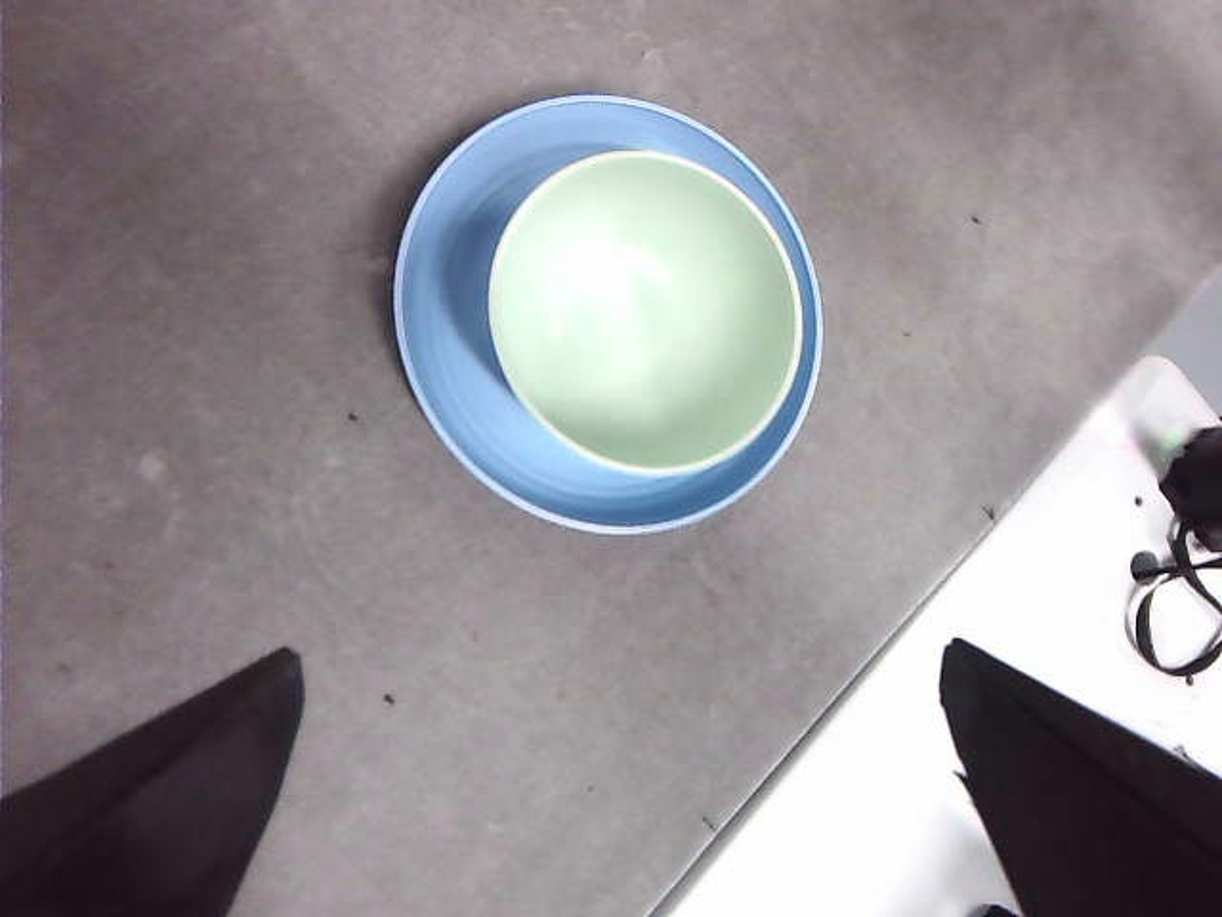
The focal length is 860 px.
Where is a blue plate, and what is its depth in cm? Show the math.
Location: (482, 182)
Edge pixels: (608, 98), (608, 532)
Size in pixels = 532 − 98 = 434 px
True size ≈ 20.2 cm
Distance from the camera = focal length × true size ÷ size in pixels = 860 × 20.2 ÷ 434 = 40.0 cm
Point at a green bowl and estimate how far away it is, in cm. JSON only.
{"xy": [646, 304], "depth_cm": 41.6}
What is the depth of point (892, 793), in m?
0.43
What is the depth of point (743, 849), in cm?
41.1
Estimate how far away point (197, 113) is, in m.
0.37
